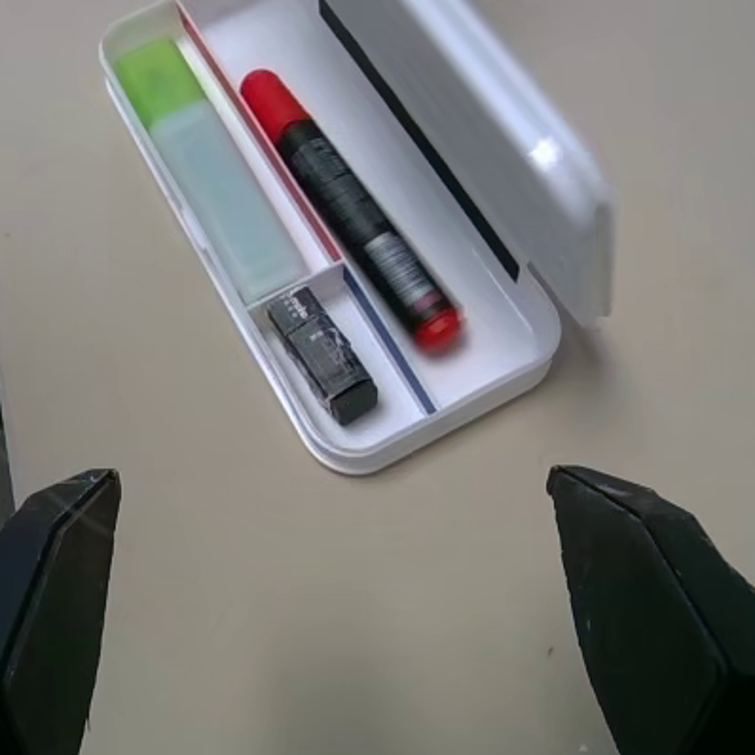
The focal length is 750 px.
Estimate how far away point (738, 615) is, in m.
0.082
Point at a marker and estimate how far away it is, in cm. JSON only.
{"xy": [317, 167], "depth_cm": 25.3}
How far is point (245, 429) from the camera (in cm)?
23.8
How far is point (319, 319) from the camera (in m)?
0.239
